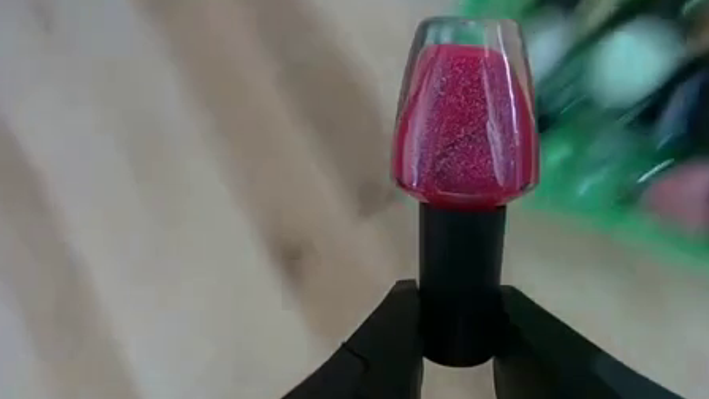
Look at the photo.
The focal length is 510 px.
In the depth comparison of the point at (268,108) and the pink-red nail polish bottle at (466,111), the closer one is the pink-red nail polish bottle at (466,111).
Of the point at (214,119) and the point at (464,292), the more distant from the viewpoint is the point at (214,119).
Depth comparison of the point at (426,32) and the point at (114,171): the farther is the point at (114,171).
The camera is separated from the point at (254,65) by 24.9cm.
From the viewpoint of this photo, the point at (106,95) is 27.5cm away.
